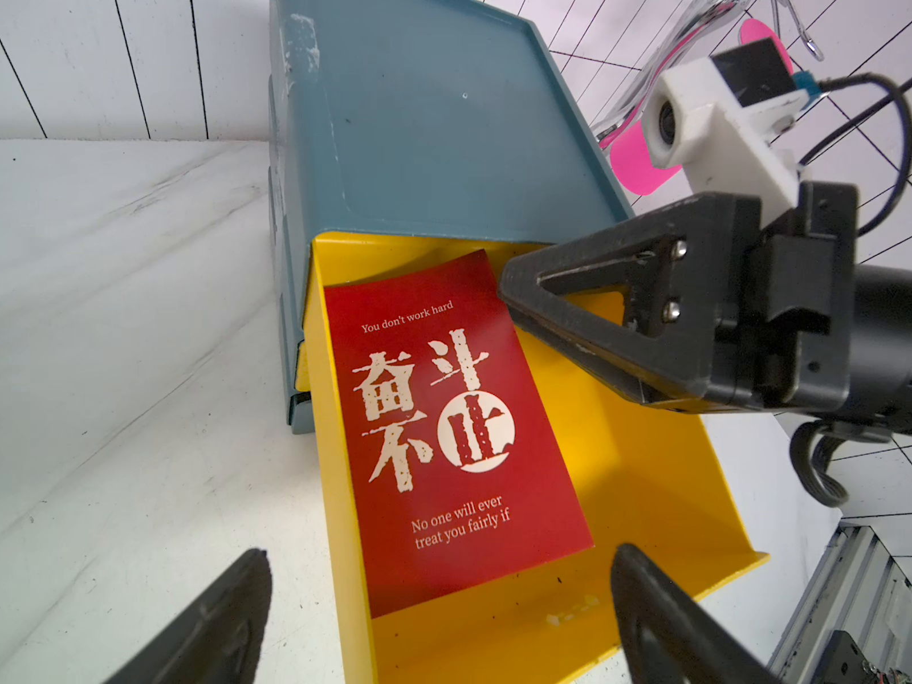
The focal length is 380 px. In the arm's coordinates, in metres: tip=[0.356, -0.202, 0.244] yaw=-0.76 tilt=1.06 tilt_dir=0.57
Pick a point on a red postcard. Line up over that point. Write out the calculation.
Red postcard: at (452, 426)
Going straight down, the gripper lands at: (383, 567)
Gap right in the picture ≈ 0.021 m
Gap up in the picture ≈ 0.045 m
Picture right, in the arm's axes = (cos(yaw), sin(yaw)) = (cos(-0.76), sin(-0.76)) = (0.725, -0.689)
Picture up, in the arm's axes = (-sin(yaw), cos(yaw)) = (0.689, 0.725)
Move = gap right * picture right + gap up * picture up = 0.021 * (0.725, -0.689) + 0.045 * (0.689, 0.725) = (0.046, 0.018) m
New position = tip + move = (0.356, -0.202) + (0.046, 0.018) = (0.402, -0.184) m
Length of the move = sqrt(0.046^2 + 0.018^2) = 0.049 m
Already lined up (within 0.02 m)? 0.049 >= 0.02, so no
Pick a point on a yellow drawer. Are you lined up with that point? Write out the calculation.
Yellow drawer: at (635, 473)
Going straight down, the gripper lands at: (383, 567)
Gap right in the picture ≈ 0.155 m
Gap up in the picture ≈ 0.047 m
Picture right, in the arm's axes = (cos(yaw), sin(yaw)) = (cos(-0.76), sin(-0.76)) = (0.725, -0.689)
Picture up, in the arm's axes = (-sin(yaw), cos(yaw)) = (0.689, 0.725)
Move = gap right * picture right + gap up * picture up = 0.155 * (0.725, -0.689) + 0.047 * (0.689, 0.725) = (0.145, -0.073) m
New position = tip + move = (0.356, -0.202) + (0.145, -0.073) = (0.501, -0.275) m
Length of the move = sqrt(0.145^2 + (-0.073)^2) = 0.162 m
Lined up (within 0.02 m)? 0.162 >= 0.02, so no
